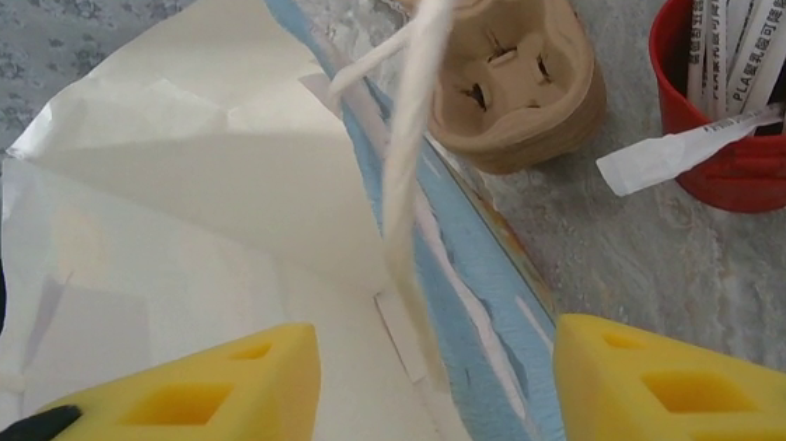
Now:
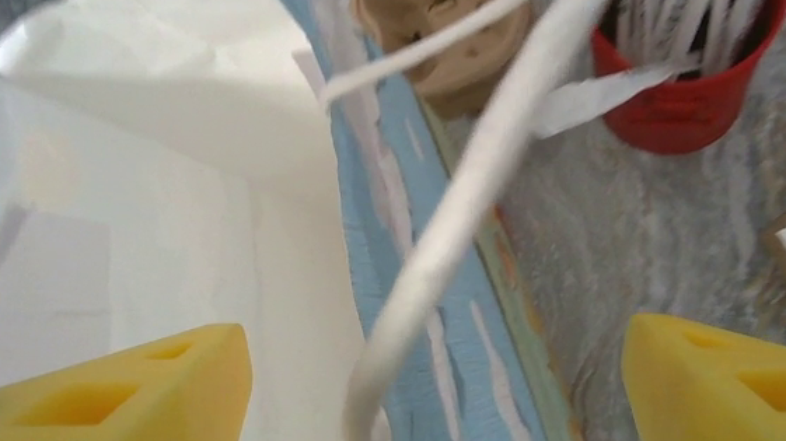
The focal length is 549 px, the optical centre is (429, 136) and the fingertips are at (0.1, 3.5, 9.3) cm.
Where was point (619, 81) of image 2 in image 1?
[701, 136]
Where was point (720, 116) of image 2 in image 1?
out of view
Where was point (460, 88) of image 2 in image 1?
[521, 141]
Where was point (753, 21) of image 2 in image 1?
out of view
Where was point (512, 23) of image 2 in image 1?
[576, 74]
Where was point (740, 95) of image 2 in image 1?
out of view
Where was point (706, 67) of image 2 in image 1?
out of view
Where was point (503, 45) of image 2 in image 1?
[567, 99]
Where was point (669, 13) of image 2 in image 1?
[745, 63]
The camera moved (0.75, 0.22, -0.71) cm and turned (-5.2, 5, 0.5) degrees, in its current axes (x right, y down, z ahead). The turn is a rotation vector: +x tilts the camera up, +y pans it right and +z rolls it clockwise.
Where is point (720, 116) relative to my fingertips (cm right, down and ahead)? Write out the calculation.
Same point in image 1: out of view, so can't triangulate
Depth by eye ≈ 29.1 cm
Right of the camera ≈ 15.6 cm
Down from the camera ≈ -1.0 cm
From the fingertips = (right, down, depth) - fingertips = (15.6, -1.0, 29.1) - (0.1, 3.5, 9.3) = (15.5, -4.5, 19.8) cm
Between the fingers? no
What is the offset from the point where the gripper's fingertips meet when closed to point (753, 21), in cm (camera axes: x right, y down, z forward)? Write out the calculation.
Same point in image 1: out of view, so can't triangulate
Depth by eye ≈ 27.5 cm
Right of the camera ≈ 16.4 cm
Down from the camera ≈ -5.8 cm
From the fingertips = (right, down, depth) - fingertips = (16.4, -5.8, 27.5) - (0.1, 3.5, 9.3) = (16.3, -9.3, 18.2) cm
Between the fingers? no
